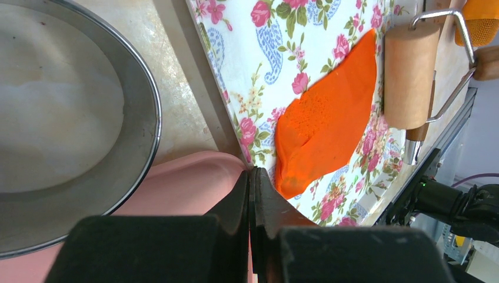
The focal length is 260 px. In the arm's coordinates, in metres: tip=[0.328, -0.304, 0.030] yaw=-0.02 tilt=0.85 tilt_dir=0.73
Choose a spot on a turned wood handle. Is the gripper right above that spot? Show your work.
Turned wood handle: pixel (487, 53)
Going straight down, the gripper lands at: (242, 168)
Gap right in the picture ~ 0.227 m
Gap up in the picture ~ 0.068 m
Picture right, in the arm's axes = (cos(yaw), sin(yaw)) = (cos(-0.02), sin(-0.02)) = (1.000, -0.020)
Picture up, in the arm's axes = (-sin(yaw), cos(yaw)) = (0.020, 1.000)
Move = gap right * picture right + gap up * picture up = 0.227 * (1.000, -0.020) + 0.068 * (0.020, 1.000) = (0.228, 0.063) m
Goal = tip + move = (0.328, -0.304) + (0.228, 0.063) = (0.556, -0.241) m
Distance to move = sqrt(0.228**2 + 0.063**2) = 0.237 m
Lined up (within 0.02 m)? 0.237 >= 0.02, so no
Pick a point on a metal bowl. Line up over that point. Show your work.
Metal bowl: pixel (40, 213)
Going straight down, the gripper lands at: (242, 168)
Gap right in the picture ~ -0.095 m
Gap up in the picture ~ 0.011 m, ignoring height (the point only appears below the landing spot because of the viewpoint)
Picture right, in the arm's axes = (cos(yaw), sin(yaw)) = (cos(-0.02), sin(-0.02)) = (1.000, -0.020)
Picture up, in the arm's axes = (-sin(yaw), cos(yaw)) = (0.020, 1.000)
Move = gap right * picture right + gap up * picture up = -0.095 * (1.000, -0.020) + 0.011 * (0.020, 1.000) = (-0.095, 0.013) m
Goal = tip + move = (0.328, -0.304) + (-0.095, 0.013) = (0.233, -0.291) m
Distance to move = sqrt((-0.095)**2 + 0.013**2) = 0.096 m
Lined up before moving (within 0.02 m)? 0.096 >= 0.02, so no
